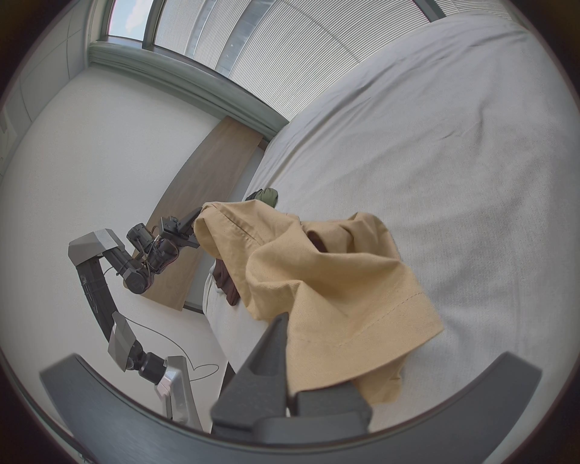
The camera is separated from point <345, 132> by 35.2 centimetres.
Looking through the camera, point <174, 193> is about 85.1 centimetres away.
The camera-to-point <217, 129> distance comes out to 107.4 centimetres.
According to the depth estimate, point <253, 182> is 97.3 centimetres from the camera.
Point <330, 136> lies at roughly 41.0 centimetres from the camera.
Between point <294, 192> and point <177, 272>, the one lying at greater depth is point <177, 272>.
